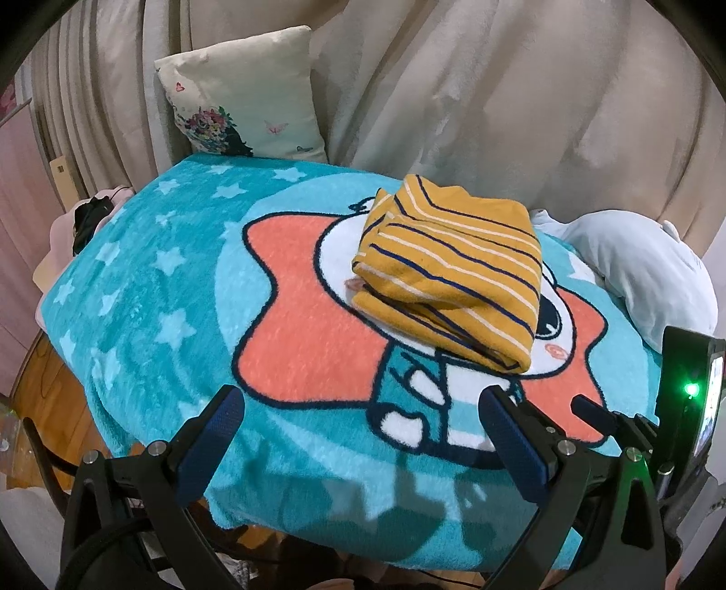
A string stretched from the teal blanket at (x=150, y=291) to the spot at pixel (x=394, y=214) would measure 0.313 metres.
Measured from the camera, the teal blanket at (x=150, y=291) is 0.274 metres away.
Along the camera's viewing axis, the cream flowered cushion at (x=245, y=91) is 0.315 metres out.
The range offset of the spot at pixel (x=376, y=246) beyond the spot at pixel (x=497, y=423) is 0.161 metres.
